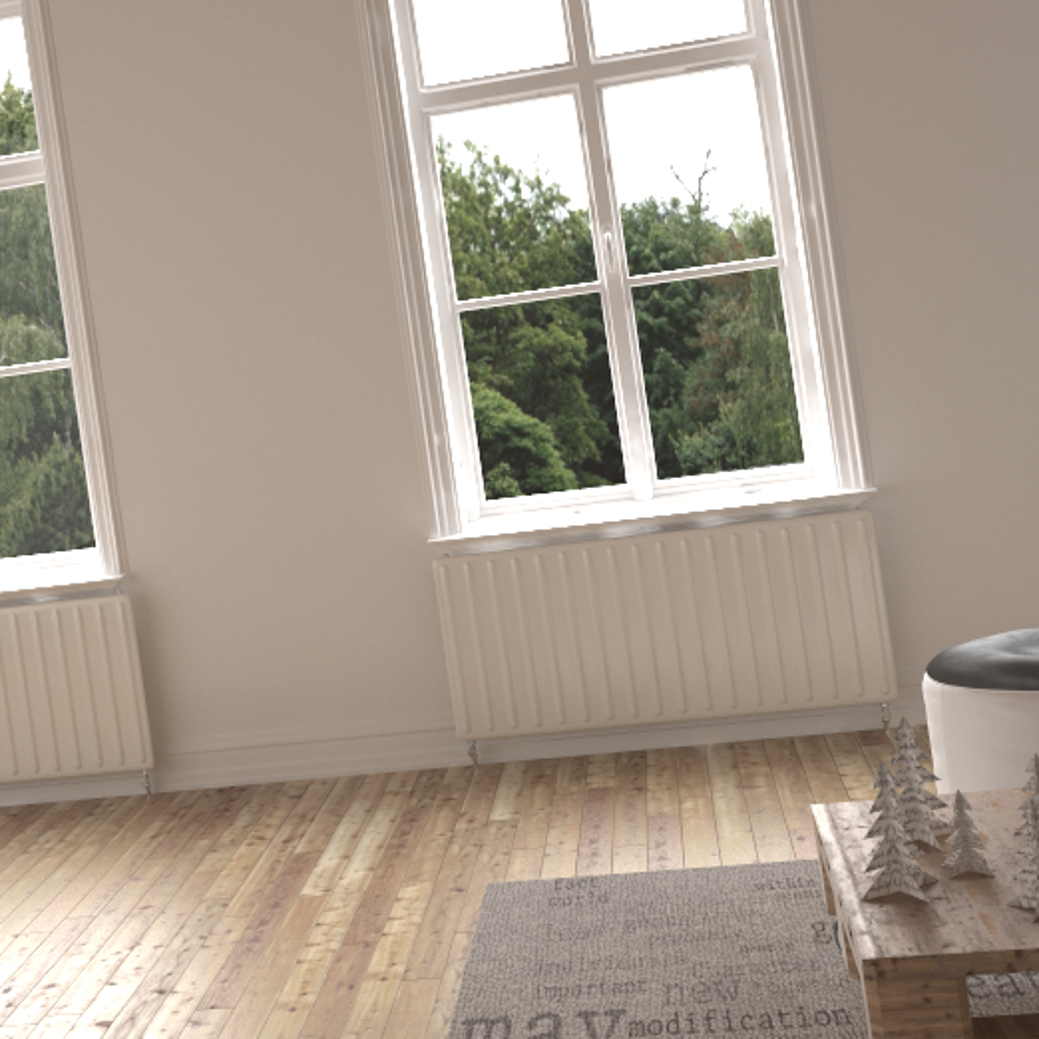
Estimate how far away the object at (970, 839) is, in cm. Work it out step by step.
Opposite edges: (957, 790), (986, 876)
Actual size ≈ 14.5 cm
Size in the image = √((986 − 957)² + (876 − 790)²) = 91 px
Focal length ≈ 1770 px
Distance = focal length × actual size / size in the image = 1770 × 14.5 / 91 = 282.0 cm
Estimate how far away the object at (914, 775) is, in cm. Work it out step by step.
Opposite edges: (901, 718), (934, 848)
Actual size ≈ 22.8 cm
Size in the image = √((934 − 901)² + (848 − 718)²) = 134 px
Distance = focal length × actual size / size in the image = 1770 × 22.8 / 134 = 301.2 cm
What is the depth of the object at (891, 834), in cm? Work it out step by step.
Opposite edges: (885, 764), (872, 900)
Actual size ≈ 21.5 cm
Size in the image = √((885 − 872)² + (900 − 764)²) = 137 px
Distance = focal length × actual size / size in the image = 1770 × 21.5 / 137 = 277.8 cm
